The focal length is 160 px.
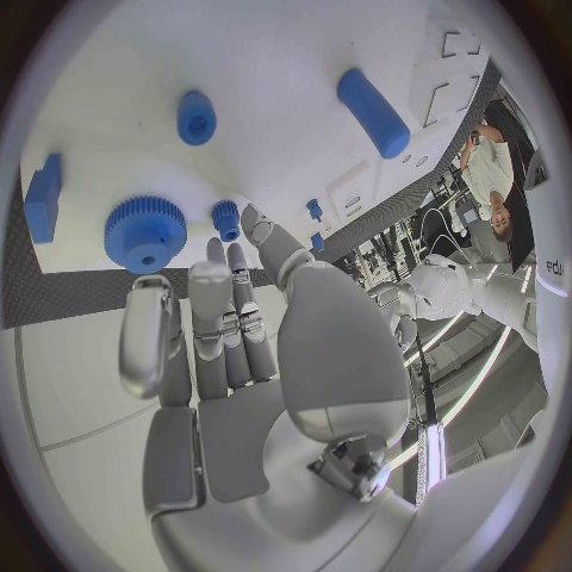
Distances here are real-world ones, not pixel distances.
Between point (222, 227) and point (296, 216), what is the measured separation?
10.3 centimetres

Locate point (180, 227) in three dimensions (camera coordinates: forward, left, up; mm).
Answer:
(97, 69, 33)

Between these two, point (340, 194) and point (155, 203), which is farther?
point (340, 194)

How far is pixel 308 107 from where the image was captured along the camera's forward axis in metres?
0.069

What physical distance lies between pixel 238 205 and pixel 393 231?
80.4 centimetres

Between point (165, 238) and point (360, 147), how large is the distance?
0.557 feet

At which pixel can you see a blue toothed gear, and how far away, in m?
(143, 232), 0.076 m

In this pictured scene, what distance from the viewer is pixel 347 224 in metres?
0.318

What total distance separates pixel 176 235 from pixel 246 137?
0.072 metres

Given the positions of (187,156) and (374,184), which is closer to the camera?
(187,156)

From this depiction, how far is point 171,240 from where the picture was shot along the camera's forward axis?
0.099 meters

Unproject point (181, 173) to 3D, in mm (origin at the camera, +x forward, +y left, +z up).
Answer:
(74, 57, 52)

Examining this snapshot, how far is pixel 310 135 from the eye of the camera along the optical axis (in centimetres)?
8.8

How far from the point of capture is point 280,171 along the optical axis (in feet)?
0.365

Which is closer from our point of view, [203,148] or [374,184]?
[203,148]

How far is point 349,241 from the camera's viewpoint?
467 mm

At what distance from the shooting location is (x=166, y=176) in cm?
7.0

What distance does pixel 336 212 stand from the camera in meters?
0.219
